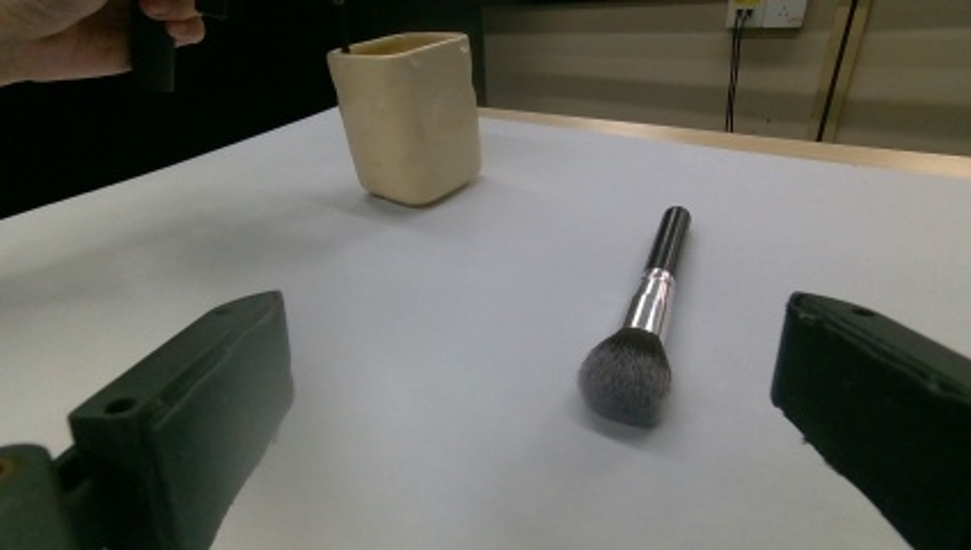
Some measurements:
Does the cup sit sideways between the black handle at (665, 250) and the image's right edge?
no
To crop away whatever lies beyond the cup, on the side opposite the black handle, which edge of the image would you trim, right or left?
left
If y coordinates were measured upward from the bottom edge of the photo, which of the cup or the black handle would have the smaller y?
the black handle
